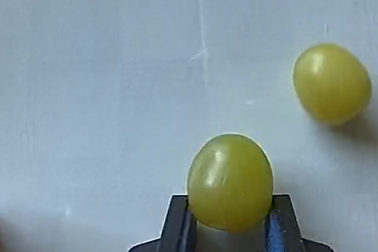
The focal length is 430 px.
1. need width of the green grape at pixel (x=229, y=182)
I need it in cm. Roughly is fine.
2cm
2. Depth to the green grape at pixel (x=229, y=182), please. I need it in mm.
109mm
